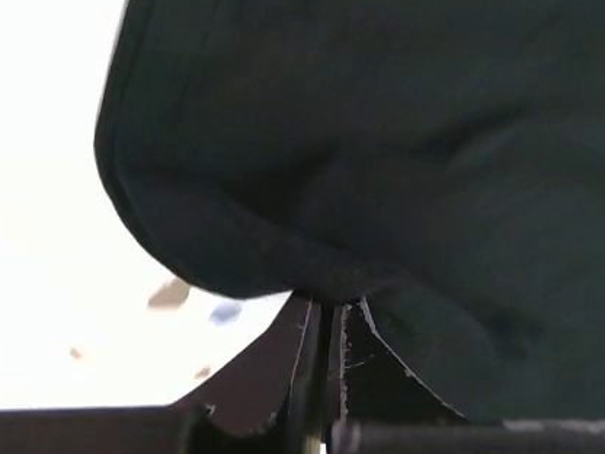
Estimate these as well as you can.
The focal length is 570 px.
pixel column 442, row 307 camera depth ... 26.8 cm
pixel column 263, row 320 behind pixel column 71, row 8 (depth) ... 6.6 cm
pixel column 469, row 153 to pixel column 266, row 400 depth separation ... 16.5 cm
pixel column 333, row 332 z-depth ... 10.7 cm
